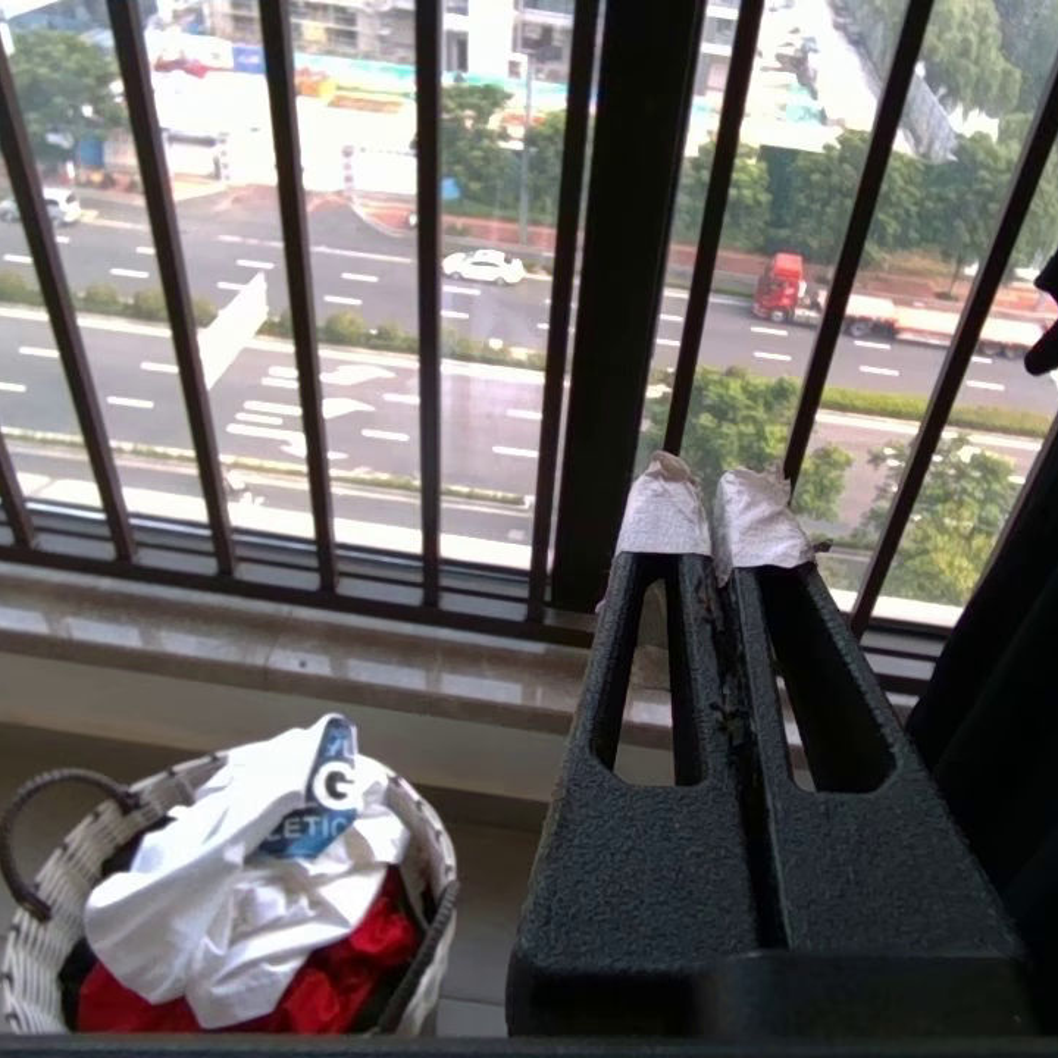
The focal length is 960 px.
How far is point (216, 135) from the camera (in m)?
0.871
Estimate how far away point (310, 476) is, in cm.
114.1
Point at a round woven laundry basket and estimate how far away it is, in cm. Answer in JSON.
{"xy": [50, 916], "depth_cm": 86.3}
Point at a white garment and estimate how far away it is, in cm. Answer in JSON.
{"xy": [206, 920], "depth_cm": 75.6}
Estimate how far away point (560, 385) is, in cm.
103.4
